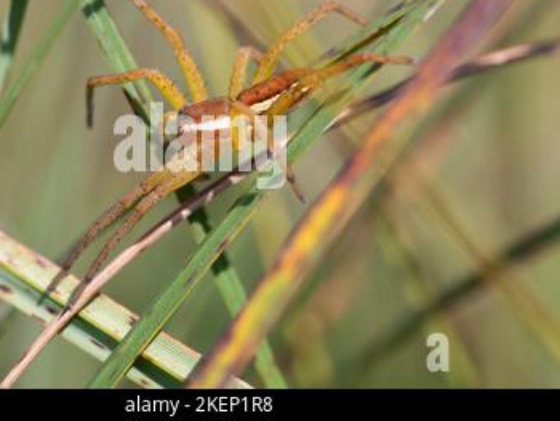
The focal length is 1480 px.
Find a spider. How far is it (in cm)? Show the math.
Location: (221, 108)
Edges: (52, 287), (346, 8)
Size in the image = √((346 - 52)² + (287 - 8)²) = 405 px
Real size ≈ 3.8 cm
Distance from the camera = focal length · real size / size in the image = 1480 · 3.8 / 405 = 13.9 cm
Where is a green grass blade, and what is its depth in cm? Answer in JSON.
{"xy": [7, 40], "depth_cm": 13.8}
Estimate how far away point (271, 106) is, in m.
0.139
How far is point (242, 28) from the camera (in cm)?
15.4
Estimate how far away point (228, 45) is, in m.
0.172
